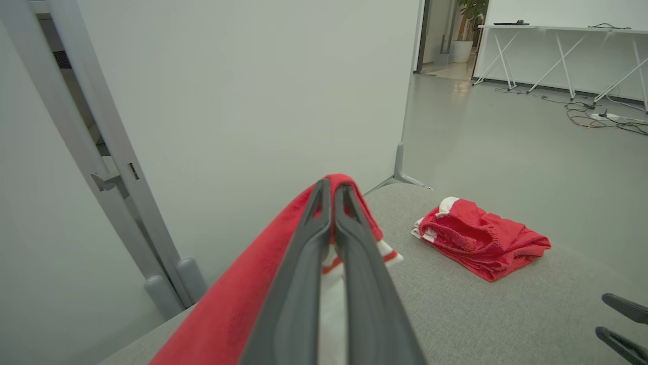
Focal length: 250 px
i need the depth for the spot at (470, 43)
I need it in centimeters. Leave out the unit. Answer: 397.1
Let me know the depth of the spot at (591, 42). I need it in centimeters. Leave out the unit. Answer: 233.5
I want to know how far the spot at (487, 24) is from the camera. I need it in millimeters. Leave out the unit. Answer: 2940
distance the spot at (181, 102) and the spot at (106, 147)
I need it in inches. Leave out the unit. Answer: 5.9
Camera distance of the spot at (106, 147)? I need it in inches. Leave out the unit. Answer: 16.2
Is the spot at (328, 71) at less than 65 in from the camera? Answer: yes
